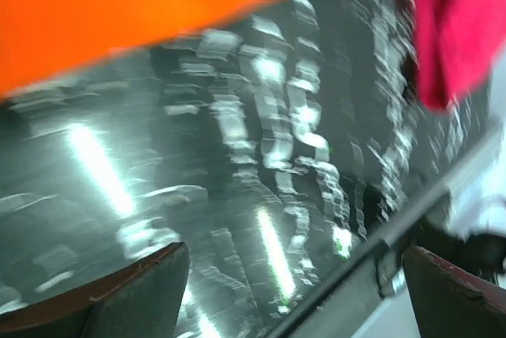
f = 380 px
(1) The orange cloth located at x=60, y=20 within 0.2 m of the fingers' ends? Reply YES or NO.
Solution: YES
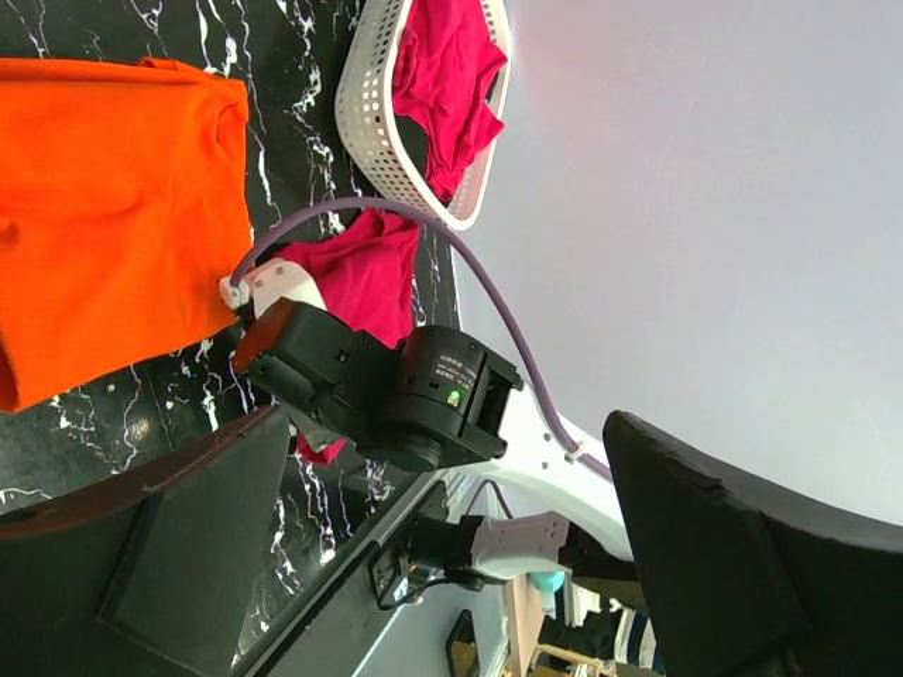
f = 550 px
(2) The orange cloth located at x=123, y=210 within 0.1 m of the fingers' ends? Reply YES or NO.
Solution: NO
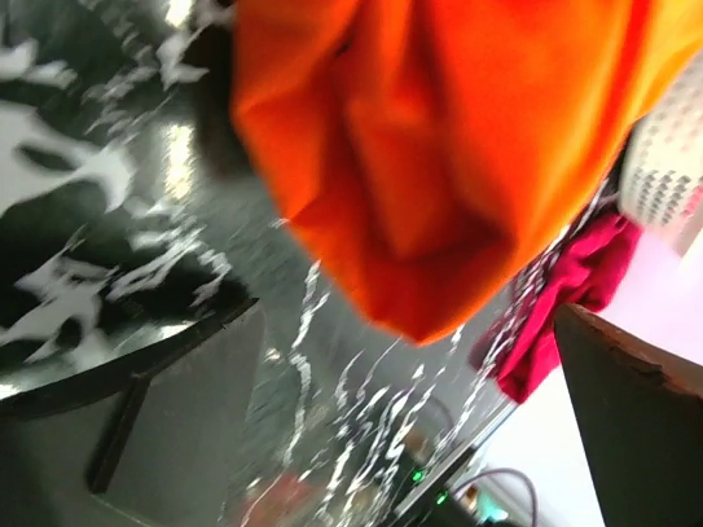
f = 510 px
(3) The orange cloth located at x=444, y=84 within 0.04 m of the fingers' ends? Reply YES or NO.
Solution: NO
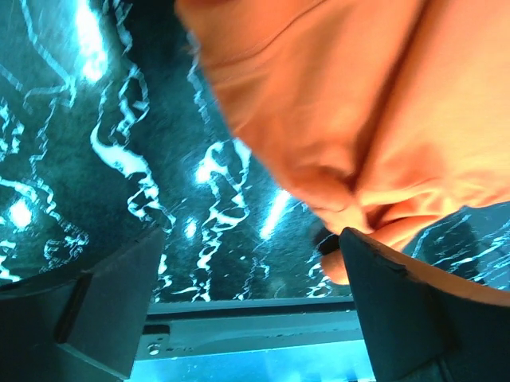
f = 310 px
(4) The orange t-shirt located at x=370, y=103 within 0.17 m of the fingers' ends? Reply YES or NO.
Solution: YES
